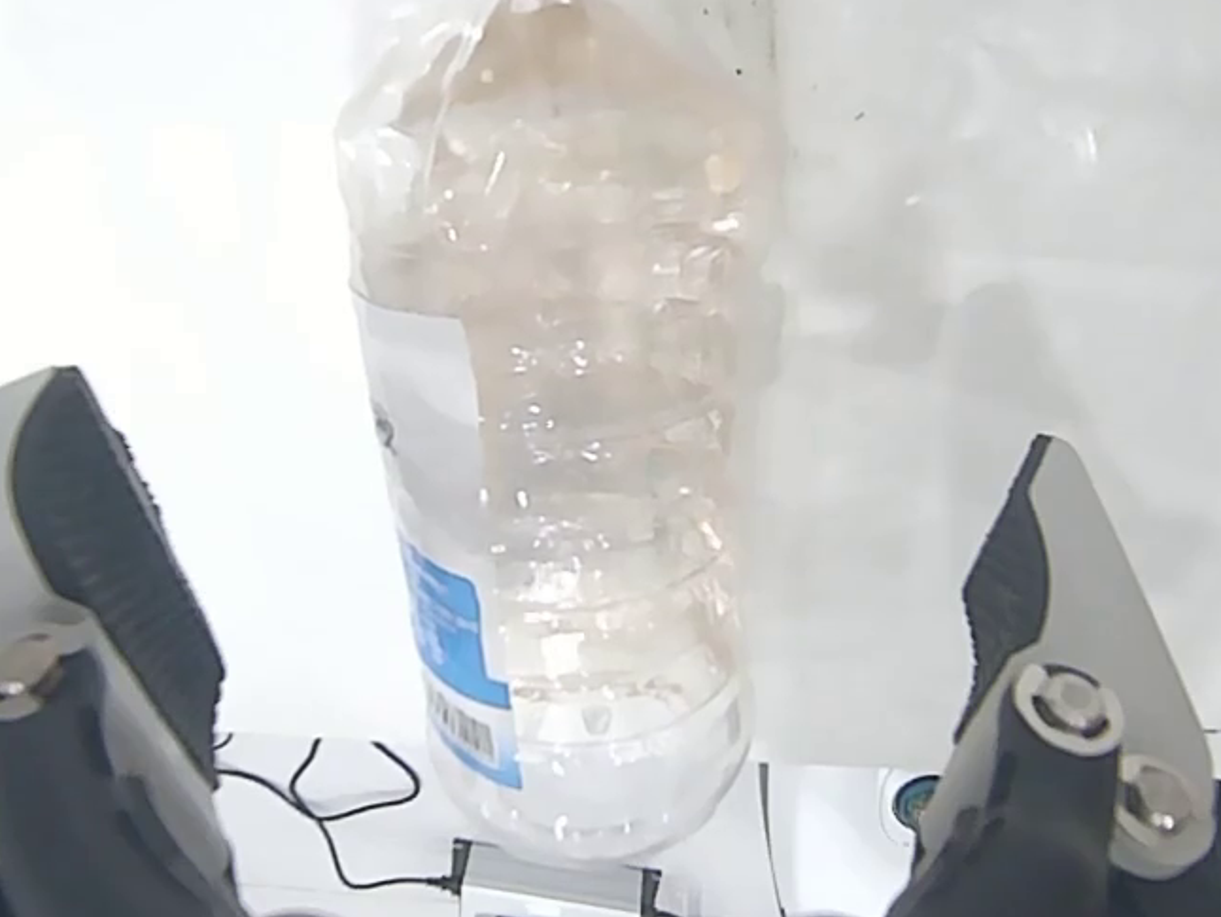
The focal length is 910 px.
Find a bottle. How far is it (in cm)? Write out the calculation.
Location: (552, 182)
Edges: (356, 291), (749, 291)
Size in pixels = 749 - 356 = 393 px
Actual size: about 7.7 cm
Distance = focal length * actual size / size in pixels = 910 * 7.7 / 393 = 17.8 cm
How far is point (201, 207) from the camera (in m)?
0.181
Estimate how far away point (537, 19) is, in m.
0.156
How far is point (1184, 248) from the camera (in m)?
0.163
